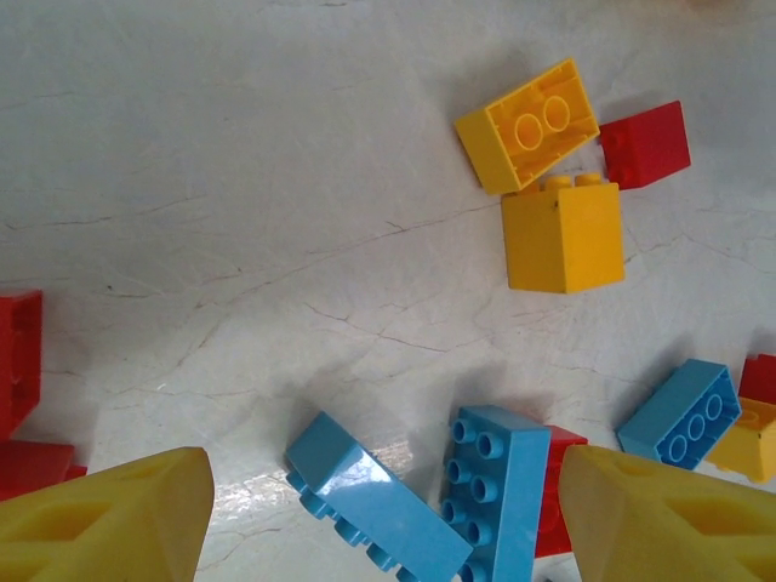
A stop to keep the red lego @ (20, 308) from being shoved away by the gripper should go on which side of the red lego @ (20, 308), left or right, in the camera's view?
Answer:
Left.
Which sideways nudge to the blue lego @ (343, 484) is the risky one with the red lego @ (20, 308) nearby, right or left from the camera's view?
Answer:
Left.
Would the red plastic brick @ (645, 144) need a longer hook than the red lego @ (20, 308) to pull it in to the camera?
Answer:
Yes.
If the camera were rotated 180 degrees about its viewing axis, would the red plastic brick @ (645, 144) appear to the right of the gripper?
Answer:
No.
Pushing it toward the image centre, which direction does the red plastic brick @ (645, 144) go: left or right?
Answer:
Left.
